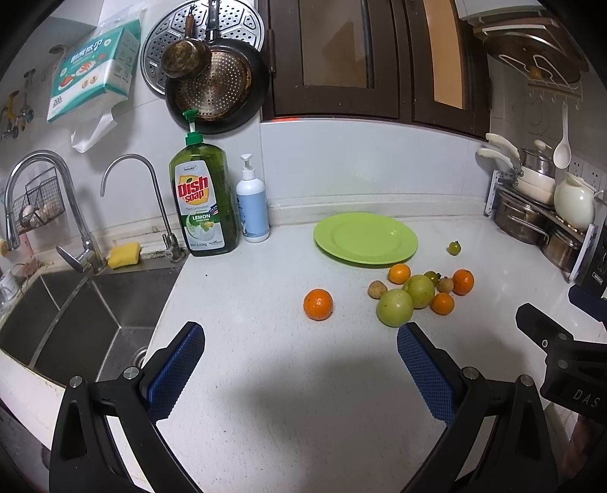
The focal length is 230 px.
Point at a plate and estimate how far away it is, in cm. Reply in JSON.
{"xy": [365, 238], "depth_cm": 47.8}
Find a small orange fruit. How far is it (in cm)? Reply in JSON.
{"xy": [399, 272], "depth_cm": 34.5}
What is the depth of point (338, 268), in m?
0.402
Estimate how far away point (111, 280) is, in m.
0.452
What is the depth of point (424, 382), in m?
0.075
